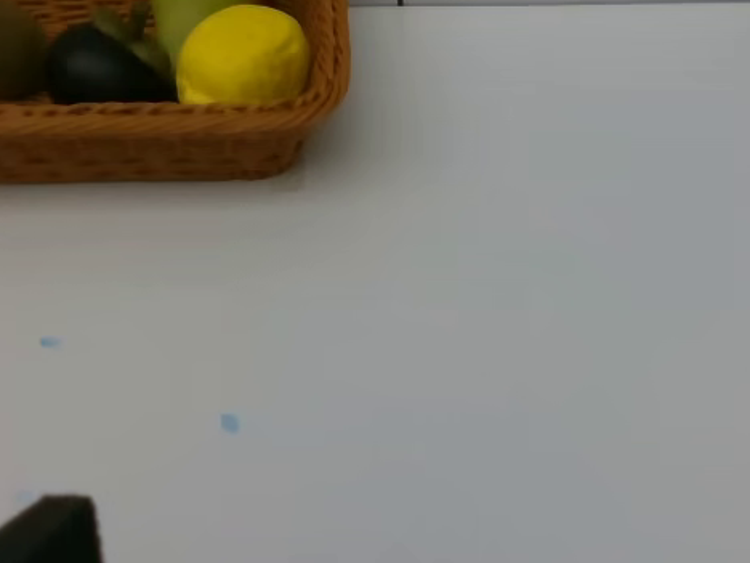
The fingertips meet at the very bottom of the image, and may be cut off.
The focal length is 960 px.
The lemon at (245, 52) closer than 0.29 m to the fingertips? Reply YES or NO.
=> NO
